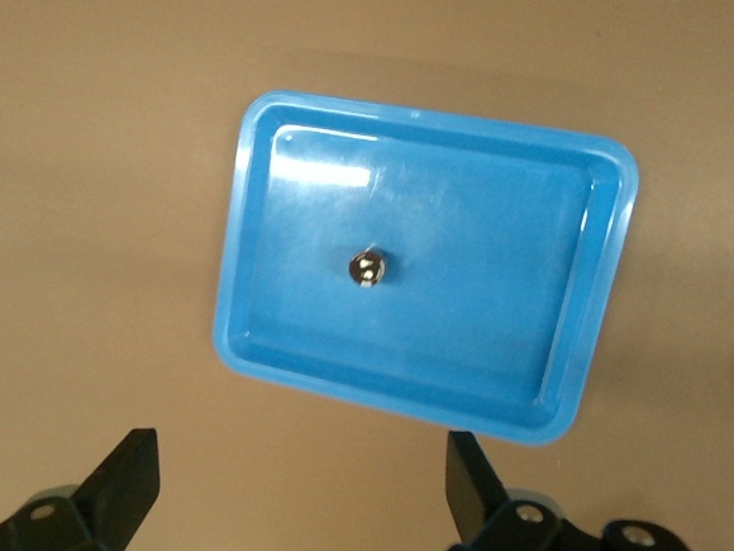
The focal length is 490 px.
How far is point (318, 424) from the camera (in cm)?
49.4
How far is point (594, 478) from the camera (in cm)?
45.0
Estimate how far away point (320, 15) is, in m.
0.44
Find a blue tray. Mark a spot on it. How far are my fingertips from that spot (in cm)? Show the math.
Where the fingertips would meet: at (302, 458), depth: about 16.4 cm
Blue tray: at (494, 222), depth: about 43.4 cm
Forward = object depth - fingertip depth = 43.4 - 16.4 = 27.0 cm
Right of the fingertips: about 15.3 cm
Down from the fingertips: about -10.7 cm
Distance = sqrt(forward^2 + right^2 + down^2) = sqrt(27.0^2 + 15.3^2 + (-10.7)^2) = 32.8 cm
